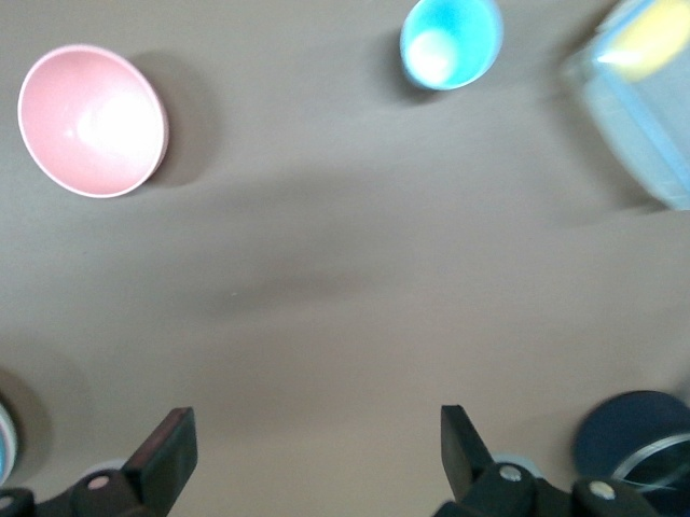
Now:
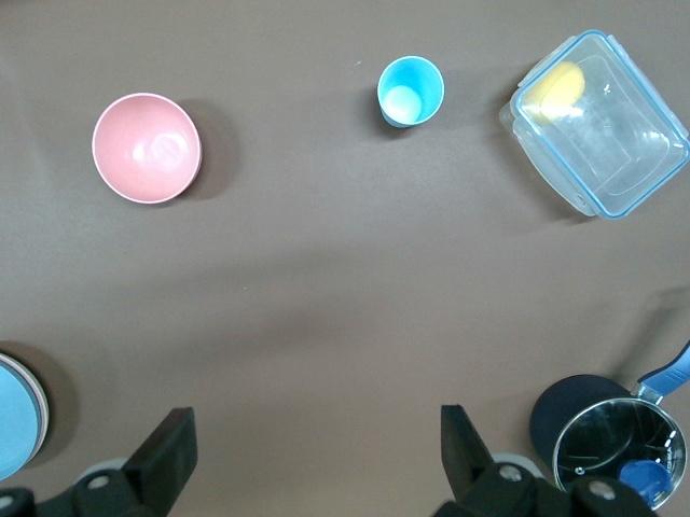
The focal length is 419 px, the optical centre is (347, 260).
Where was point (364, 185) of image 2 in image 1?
[381, 166]
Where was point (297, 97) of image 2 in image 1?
[290, 47]
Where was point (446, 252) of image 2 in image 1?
[484, 249]
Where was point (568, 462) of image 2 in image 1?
hidden
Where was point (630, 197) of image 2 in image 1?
out of view
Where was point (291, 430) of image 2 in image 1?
[296, 450]
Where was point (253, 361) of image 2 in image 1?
[249, 377]
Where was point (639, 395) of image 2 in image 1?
out of view
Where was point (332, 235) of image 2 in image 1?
[340, 229]
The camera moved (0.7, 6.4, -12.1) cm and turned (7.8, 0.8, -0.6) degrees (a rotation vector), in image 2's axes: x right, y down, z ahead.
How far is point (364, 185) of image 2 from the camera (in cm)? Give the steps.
Same point in image 1: (381, 166)
Lens distortion: small
With the camera's turn undone = (381, 166) rotated by (-7.8, -0.8, 0.6) degrees = (375, 225)
Disparity in y = 225 − 185 = 40 px
Pixels from centre = 225 − 260 = -35 px
Depth = (focal length × move down − pixels from centre × move ahead) ÷ disparity = (419 × 6.4 − (-35) × (-12.1)) ÷ 40 = (2681.6 − 423.5) ÷ 40 = 2258.1 ÷ 40 = 56.5 cm
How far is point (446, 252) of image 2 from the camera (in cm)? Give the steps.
Same point in image 1: (484, 249)
Lens distortion: small
With the camera's turn undone = (484, 249) rotated by (-7.8, -0.8, 0.6) degrees = (478, 308)
Disparity in y = 308 − 252 = 56 px
Pixels from centre = 308 − 260 = 48 px
Depth = (focal length × move down − pixels from centre × move ahead) ÷ disparity = (419 × 6.4 − 48 × (-12.1)) ÷ 56 = (2681.6 − (-580.8)) ÷ 56 = 3262.4 ÷ 56 = 58.3 cm
